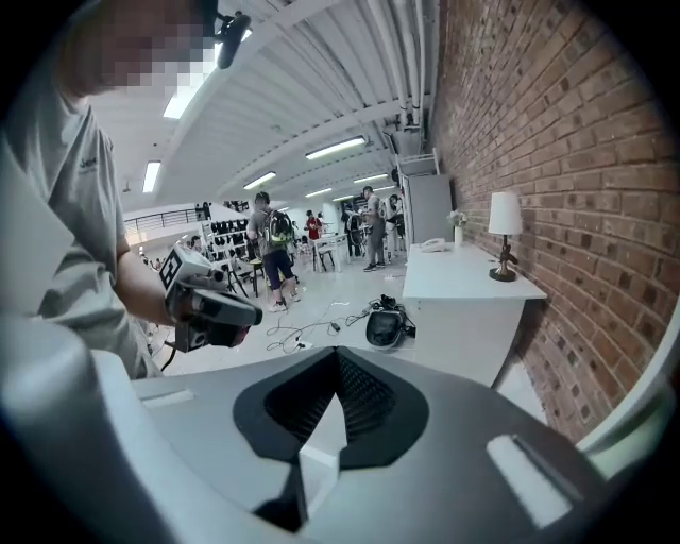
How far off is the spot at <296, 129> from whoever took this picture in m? Depth: 2.29 m.
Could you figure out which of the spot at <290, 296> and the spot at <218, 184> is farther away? The spot at <218, 184>, it's more distant.
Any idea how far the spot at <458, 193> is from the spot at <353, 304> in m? Around 1.86 m.
